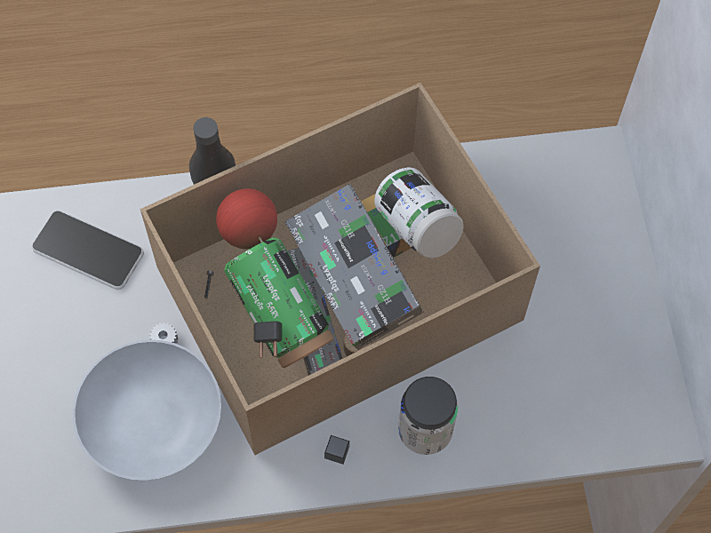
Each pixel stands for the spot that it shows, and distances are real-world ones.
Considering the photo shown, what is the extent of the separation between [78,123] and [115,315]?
107.6cm

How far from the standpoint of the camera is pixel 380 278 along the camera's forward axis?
1696mm

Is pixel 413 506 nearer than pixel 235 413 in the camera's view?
No

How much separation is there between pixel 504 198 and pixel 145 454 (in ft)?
1.980

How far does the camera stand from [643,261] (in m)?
1.851

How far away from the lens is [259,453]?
1731mm

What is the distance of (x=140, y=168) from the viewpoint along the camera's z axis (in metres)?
2.751

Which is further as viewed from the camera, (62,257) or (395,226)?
(62,257)

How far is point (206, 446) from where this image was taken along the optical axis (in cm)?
168.6

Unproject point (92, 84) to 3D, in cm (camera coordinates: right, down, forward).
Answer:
(-54.8, -38.0, 283.5)

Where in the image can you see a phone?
[87, 250]

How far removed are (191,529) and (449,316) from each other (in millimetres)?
423

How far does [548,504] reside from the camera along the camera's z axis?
2.459m

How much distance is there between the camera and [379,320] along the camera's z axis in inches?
66.26

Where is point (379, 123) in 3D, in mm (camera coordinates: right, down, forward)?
(31, -190, 1797)

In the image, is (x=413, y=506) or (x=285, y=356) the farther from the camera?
(x=413, y=506)

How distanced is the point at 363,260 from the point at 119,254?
35.6 centimetres

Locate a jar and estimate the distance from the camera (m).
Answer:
(427,415), 1.639 m

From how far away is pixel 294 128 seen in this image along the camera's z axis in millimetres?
2793
